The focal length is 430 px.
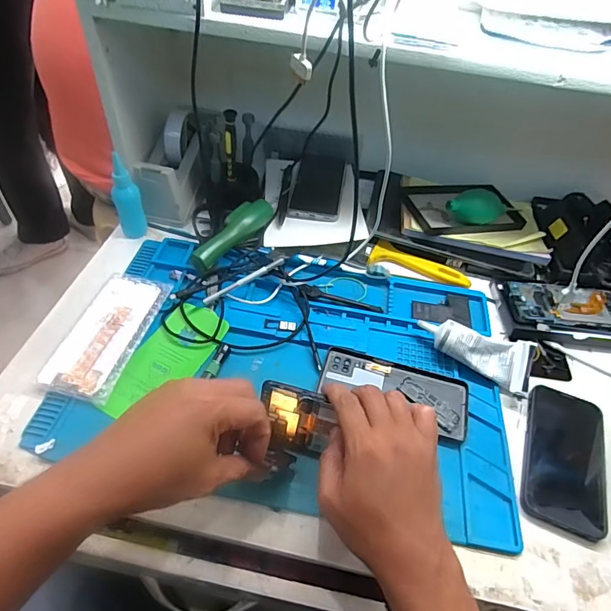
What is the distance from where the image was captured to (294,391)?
403 mm

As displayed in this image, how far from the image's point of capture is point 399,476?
32.4 centimetres

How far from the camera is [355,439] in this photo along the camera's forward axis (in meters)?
0.339

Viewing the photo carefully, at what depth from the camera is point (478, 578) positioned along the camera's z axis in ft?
1.226

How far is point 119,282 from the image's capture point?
0.557 meters

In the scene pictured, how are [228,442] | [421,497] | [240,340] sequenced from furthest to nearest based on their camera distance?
[240,340] > [228,442] > [421,497]

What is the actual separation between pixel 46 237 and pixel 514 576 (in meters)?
1.693

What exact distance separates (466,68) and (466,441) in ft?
1.256

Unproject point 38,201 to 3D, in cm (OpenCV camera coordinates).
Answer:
(-91.0, -35.6, 147.7)

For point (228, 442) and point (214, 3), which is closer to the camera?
point (228, 442)

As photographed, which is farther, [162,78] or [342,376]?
[162,78]

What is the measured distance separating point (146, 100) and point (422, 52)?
0.381 m

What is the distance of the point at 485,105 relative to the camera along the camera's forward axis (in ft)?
2.342

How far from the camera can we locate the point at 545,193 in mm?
719

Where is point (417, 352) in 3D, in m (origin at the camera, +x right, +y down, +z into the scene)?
(0.135, 0.057, 0.522)

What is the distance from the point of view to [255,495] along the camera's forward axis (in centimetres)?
40.5

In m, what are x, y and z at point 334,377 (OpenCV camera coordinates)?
(0.032, 0.082, 0.488)

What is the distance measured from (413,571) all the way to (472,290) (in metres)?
0.388

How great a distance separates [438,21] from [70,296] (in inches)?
22.10

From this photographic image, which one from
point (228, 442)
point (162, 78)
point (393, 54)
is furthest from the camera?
point (162, 78)

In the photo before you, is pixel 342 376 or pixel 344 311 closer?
pixel 342 376

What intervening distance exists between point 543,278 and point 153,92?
0.615m

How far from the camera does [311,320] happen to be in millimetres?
535
